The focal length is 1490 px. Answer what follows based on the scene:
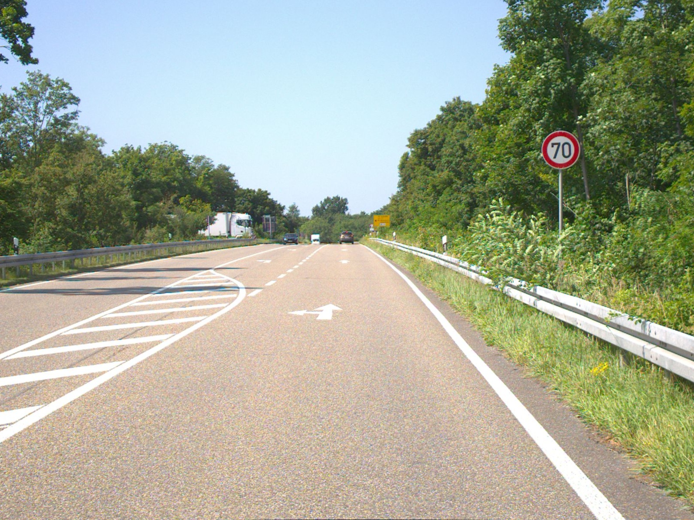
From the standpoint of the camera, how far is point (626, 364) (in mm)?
13278

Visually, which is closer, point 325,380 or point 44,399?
point 44,399

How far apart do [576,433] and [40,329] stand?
12946 mm

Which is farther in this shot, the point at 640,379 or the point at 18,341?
the point at 18,341

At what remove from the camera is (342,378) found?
49.5 ft

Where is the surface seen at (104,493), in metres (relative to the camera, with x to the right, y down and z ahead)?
(-1.39, 1.34, 8.56)

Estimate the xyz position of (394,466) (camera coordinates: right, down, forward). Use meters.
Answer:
(0.31, 1.32, 9.61)

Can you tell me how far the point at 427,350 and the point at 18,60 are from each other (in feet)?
122

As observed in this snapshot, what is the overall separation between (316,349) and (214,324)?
501cm

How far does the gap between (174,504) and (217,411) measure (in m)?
4.00

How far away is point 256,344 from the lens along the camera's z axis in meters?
19.5

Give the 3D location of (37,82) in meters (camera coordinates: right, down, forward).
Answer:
(-16.01, -9.13, 76.83)

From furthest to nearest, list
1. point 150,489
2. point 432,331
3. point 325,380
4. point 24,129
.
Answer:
point 24,129
point 432,331
point 325,380
point 150,489

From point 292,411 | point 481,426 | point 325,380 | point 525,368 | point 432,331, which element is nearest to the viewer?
point 481,426

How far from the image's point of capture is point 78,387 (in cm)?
1416

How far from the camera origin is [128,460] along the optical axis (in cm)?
978

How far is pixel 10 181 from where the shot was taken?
6149cm

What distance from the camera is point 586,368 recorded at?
13392 mm

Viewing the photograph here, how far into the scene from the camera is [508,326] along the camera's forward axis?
777 inches

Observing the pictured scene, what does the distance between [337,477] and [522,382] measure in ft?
19.0

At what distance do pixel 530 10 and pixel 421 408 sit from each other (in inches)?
1203

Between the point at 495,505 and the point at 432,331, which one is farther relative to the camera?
the point at 432,331

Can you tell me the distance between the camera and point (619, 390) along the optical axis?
11264 millimetres
